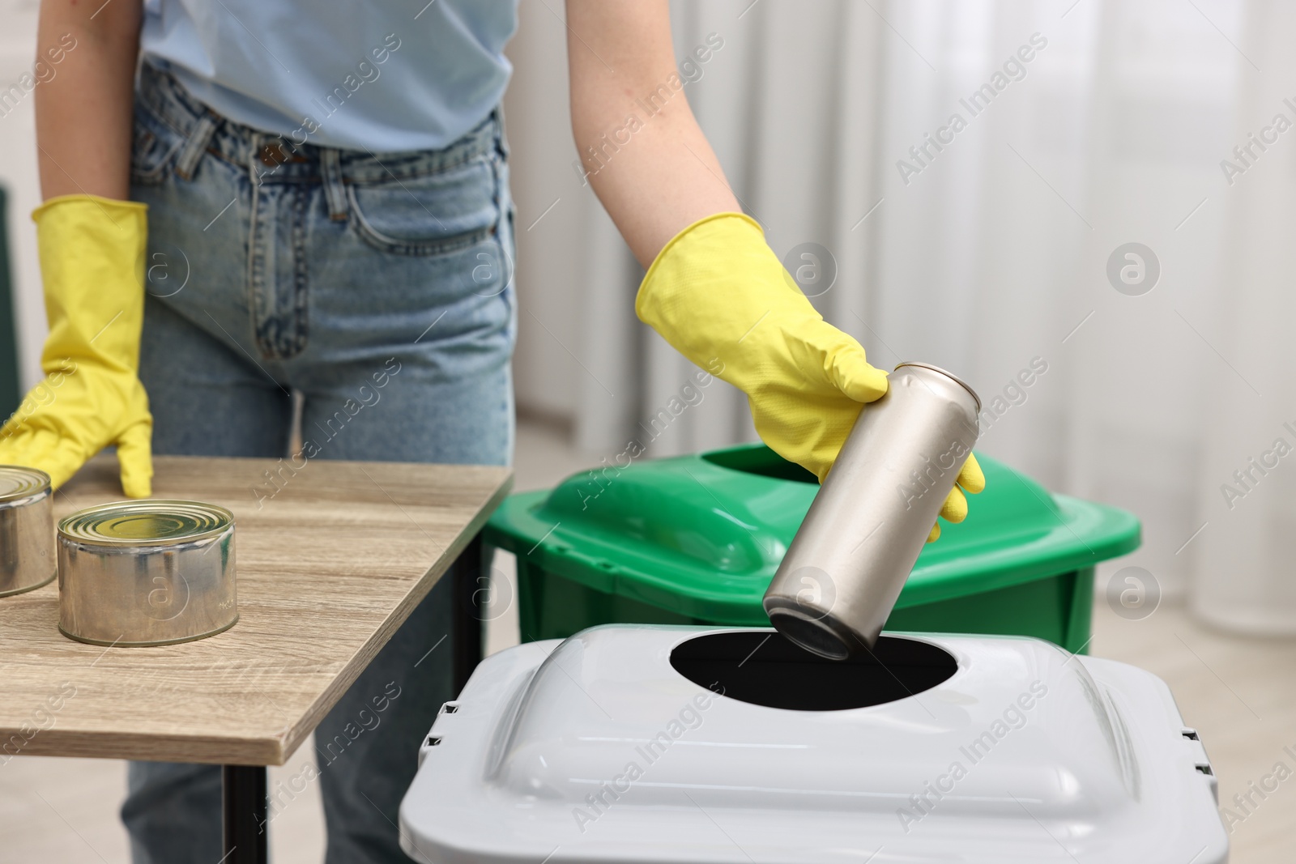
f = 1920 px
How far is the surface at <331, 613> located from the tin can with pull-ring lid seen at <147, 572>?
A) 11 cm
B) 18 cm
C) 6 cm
A) 11 cm
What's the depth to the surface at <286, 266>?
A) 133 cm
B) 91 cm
A) 133 cm
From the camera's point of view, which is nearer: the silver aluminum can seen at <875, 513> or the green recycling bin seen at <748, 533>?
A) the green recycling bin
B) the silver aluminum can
B) the silver aluminum can
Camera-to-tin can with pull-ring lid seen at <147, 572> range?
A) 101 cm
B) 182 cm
A) 101 cm
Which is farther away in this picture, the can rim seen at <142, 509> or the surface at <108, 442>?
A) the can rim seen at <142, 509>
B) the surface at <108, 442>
B) the surface at <108, 442>
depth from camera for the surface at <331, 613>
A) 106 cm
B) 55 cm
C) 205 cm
A) 106 cm
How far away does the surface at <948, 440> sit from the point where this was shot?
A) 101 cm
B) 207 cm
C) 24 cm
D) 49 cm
A) 101 cm
